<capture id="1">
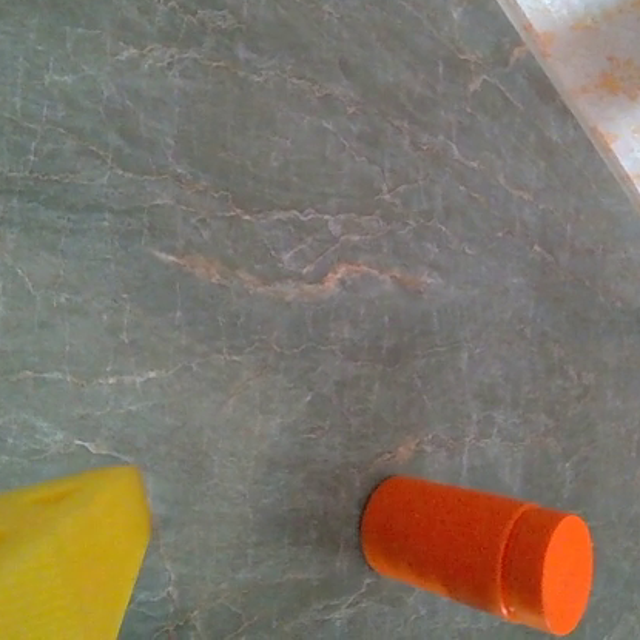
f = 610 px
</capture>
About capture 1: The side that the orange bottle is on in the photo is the right.
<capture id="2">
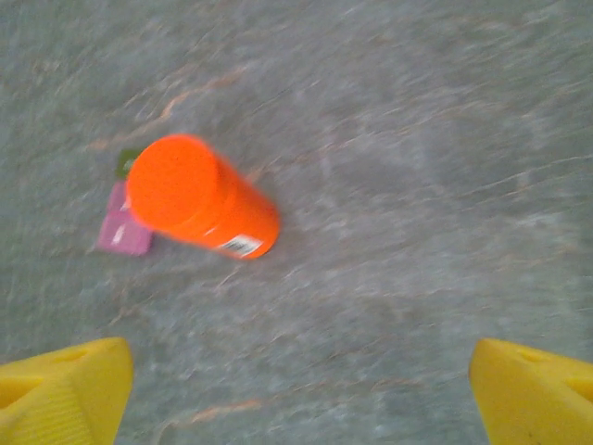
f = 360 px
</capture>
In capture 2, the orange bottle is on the left.
